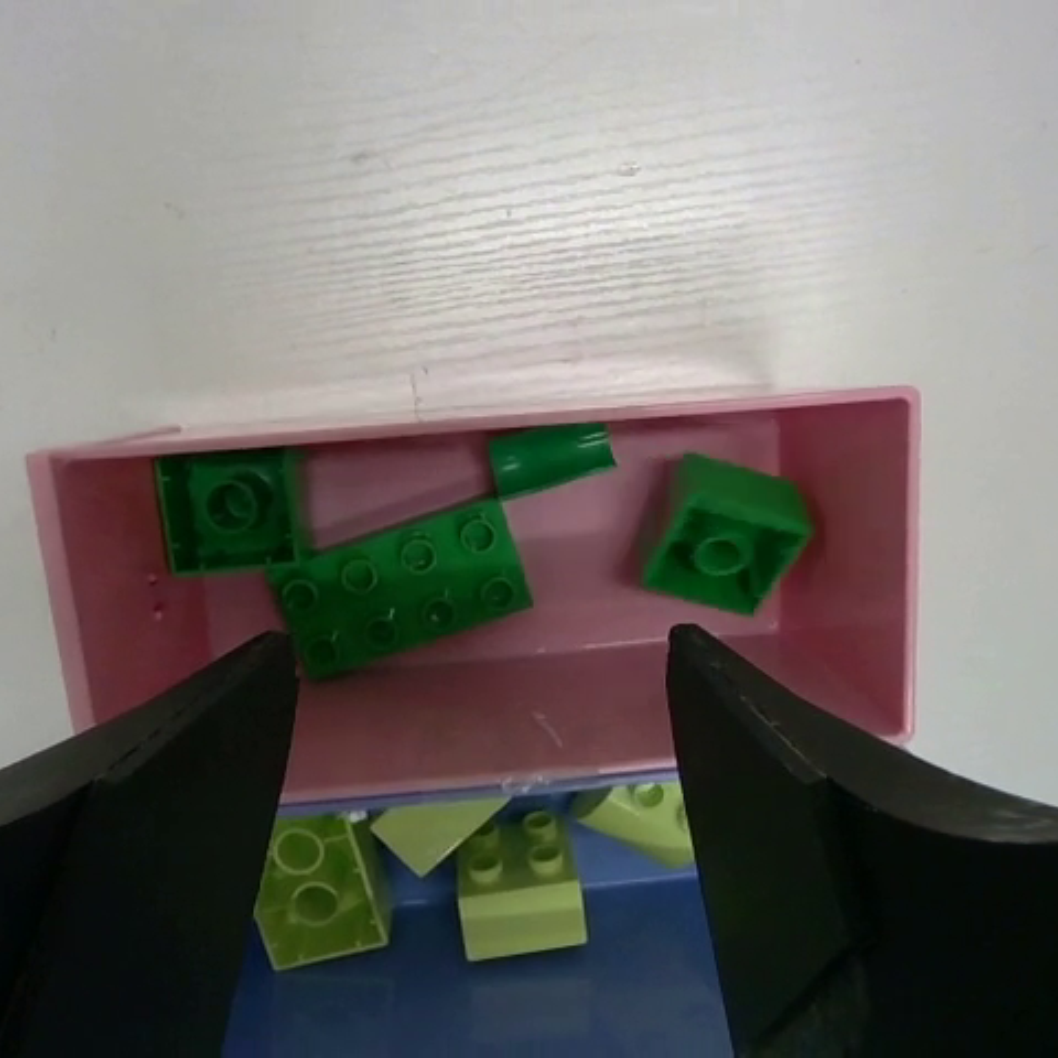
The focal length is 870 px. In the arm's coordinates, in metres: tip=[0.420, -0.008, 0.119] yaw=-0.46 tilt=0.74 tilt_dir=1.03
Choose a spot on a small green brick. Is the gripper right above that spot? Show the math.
Small green brick: at (519, 882)
Spot straight below the gripper: (470, 569)
Gap right in the image ≈ 0.011 m
Gap up in the image ≈ -0.079 m
Image right, in the arm's axes = (cos(yaw), sin(yaw)) = (cos(-0.46), sin(-0.46)) = (0.896, -0.444)
Image up, in the arm's axes = (-sin(yaw), cos(yaw)) = (0.444, 0.896)
Move = gap right × image right + gap up × image up = 0.011 × (0.896, -0.444) + (-0.079) × (0.444, 0.896) = (-0.025, -0.076) m
Target = tip + move = (0.420, -0.008) + (-0.025, -0.076) = (0.395, -0.084) m
Distance to move = √((-0.025)² + (-0.076)²) = 0.080 m
Lined up (within 0.02 m)? 0.080 ≥ 0.02, so no
